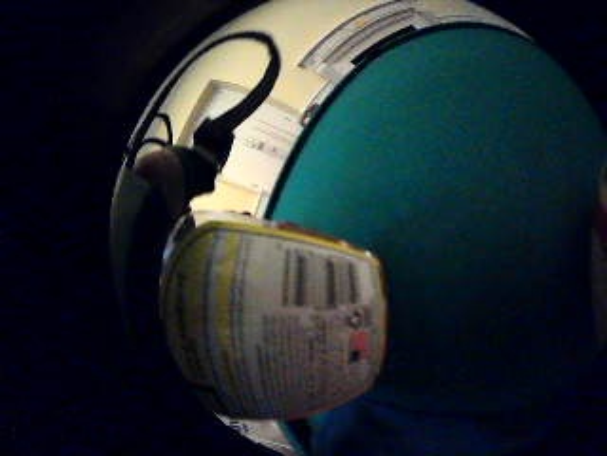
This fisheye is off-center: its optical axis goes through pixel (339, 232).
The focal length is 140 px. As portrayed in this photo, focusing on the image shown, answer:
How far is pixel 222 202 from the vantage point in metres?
1.82

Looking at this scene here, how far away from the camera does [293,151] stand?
53.2 cm

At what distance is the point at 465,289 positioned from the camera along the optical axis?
0.06 meters
